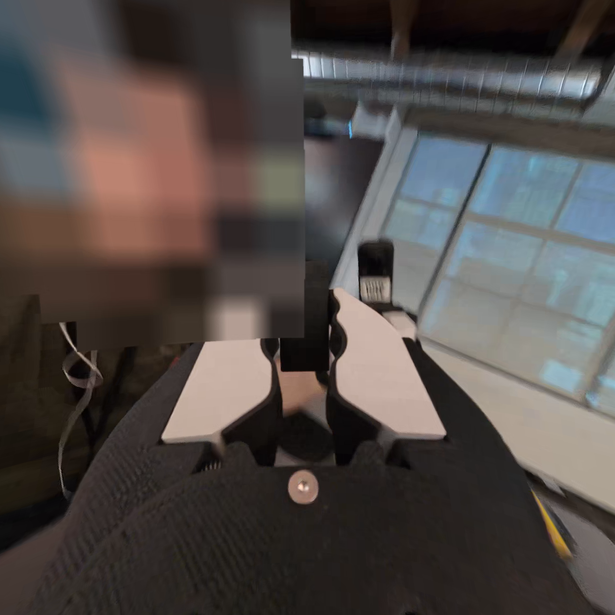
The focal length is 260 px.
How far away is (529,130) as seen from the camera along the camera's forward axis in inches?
92.39

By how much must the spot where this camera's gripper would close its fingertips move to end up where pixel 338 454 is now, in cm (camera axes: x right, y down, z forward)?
(5.6, 26.9, 31.4)

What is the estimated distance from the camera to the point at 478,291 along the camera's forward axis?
2.622m

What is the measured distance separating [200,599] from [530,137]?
352.6 centimetres

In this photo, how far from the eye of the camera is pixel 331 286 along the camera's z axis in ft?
9.337

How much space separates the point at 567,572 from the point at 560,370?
330.1 centimetres

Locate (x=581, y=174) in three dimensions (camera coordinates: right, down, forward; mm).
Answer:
(2466, -1196, 2319)

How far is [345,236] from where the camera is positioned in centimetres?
154.0

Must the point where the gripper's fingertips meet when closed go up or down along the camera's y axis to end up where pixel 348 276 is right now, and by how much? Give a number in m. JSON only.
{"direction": "up", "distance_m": 0.354}

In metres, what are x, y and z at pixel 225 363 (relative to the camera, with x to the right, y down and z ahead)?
(-0.027, 0.018, 0.084)

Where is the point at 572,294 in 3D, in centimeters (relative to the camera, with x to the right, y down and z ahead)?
(241.7, -11.5, 235.3)

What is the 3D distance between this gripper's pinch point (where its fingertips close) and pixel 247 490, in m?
0.105

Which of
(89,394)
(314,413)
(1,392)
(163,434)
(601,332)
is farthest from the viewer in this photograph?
(601,332)

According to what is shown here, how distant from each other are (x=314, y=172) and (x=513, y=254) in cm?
219.7

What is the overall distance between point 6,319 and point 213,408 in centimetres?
38.1

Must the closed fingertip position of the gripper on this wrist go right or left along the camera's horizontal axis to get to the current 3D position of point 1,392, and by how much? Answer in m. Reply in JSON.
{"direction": "left", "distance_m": 0.352}

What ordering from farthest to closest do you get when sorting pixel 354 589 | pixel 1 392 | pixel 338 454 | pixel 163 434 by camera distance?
pixel 338 454
pixel 1 392
pixel 163 434
pixel 354 589

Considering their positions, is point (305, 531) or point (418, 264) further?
point (418, 264)

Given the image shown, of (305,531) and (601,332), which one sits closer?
(305,531)

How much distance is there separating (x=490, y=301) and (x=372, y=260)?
2.854 m

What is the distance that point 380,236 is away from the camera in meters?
2.980

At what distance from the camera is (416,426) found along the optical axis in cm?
6.5

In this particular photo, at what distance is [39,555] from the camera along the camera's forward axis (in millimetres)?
230

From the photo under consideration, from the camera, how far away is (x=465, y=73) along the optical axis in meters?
1.945

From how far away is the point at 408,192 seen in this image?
2862 millimetres

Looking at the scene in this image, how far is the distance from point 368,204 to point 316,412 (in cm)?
277.1
